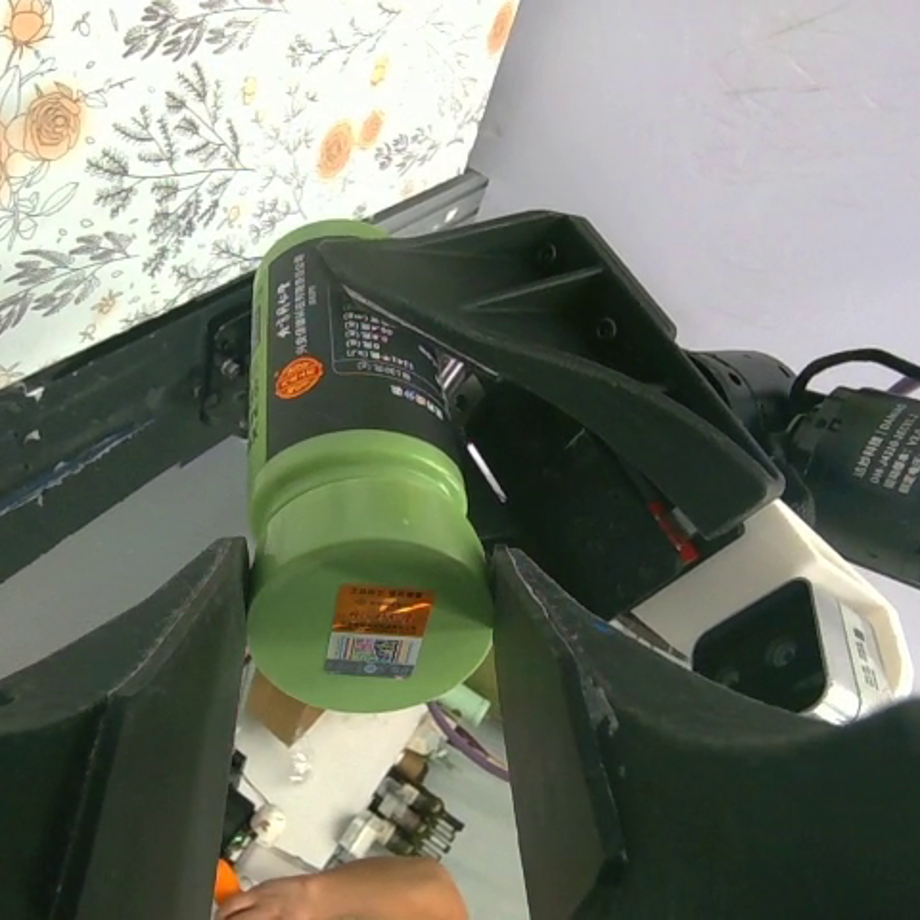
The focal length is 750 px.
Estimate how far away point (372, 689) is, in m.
0.15
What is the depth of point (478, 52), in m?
0.57
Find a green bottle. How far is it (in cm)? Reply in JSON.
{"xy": [368, 612], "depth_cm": 14.2}
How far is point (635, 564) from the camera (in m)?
0.22
